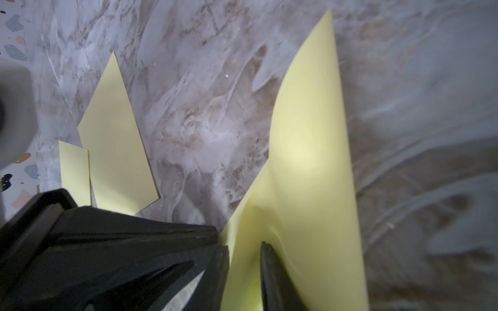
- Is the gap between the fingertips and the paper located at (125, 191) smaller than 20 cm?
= Yep.
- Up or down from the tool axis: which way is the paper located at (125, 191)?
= Down.
